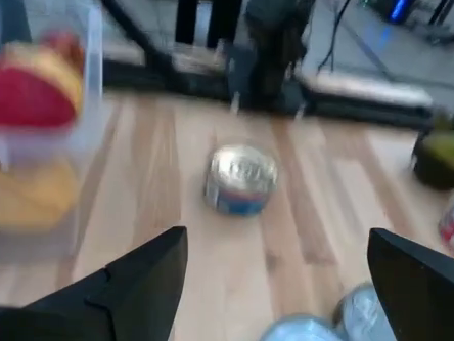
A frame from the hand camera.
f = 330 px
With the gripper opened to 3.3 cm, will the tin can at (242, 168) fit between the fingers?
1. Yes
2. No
2. No
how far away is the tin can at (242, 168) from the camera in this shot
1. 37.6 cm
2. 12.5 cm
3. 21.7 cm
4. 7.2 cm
1. 37.6 cm
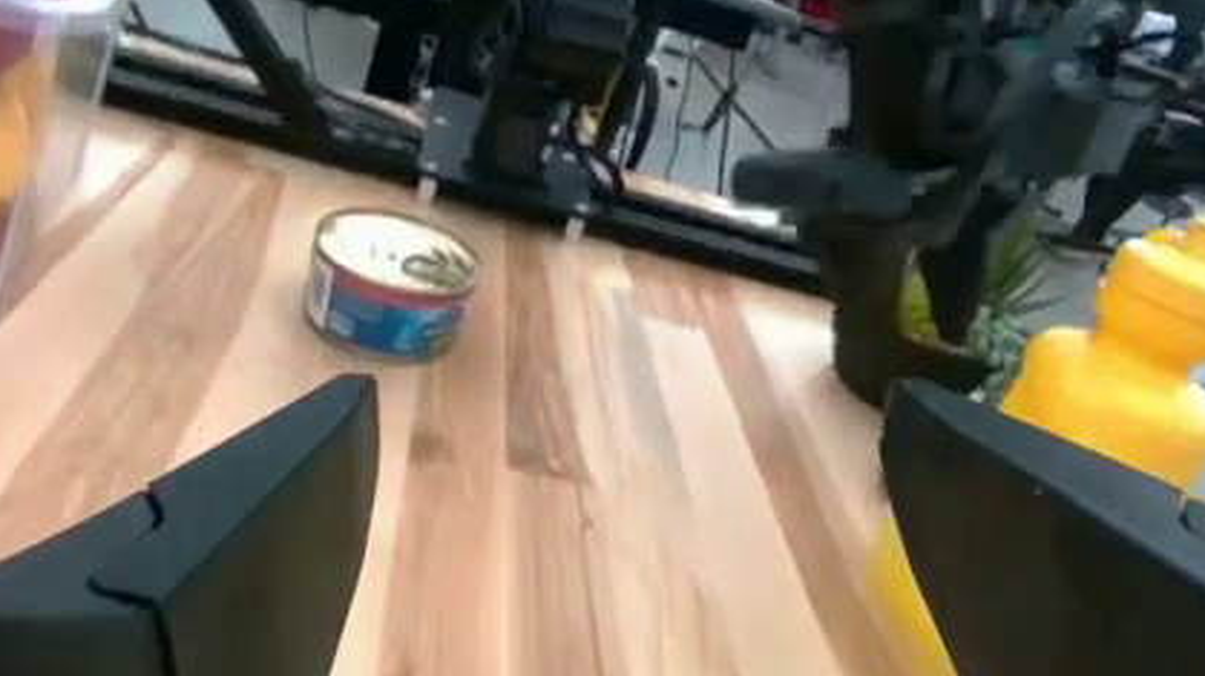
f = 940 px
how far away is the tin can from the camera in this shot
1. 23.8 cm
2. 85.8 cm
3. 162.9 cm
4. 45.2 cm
4. 45.2 cm
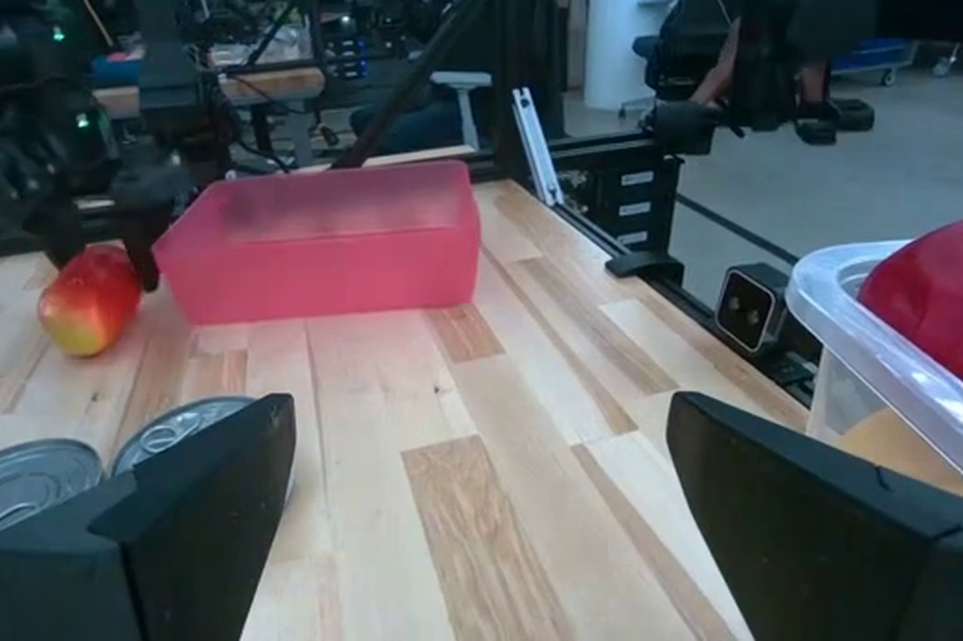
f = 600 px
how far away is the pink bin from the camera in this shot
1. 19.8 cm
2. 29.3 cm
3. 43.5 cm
3. 43.5 cm
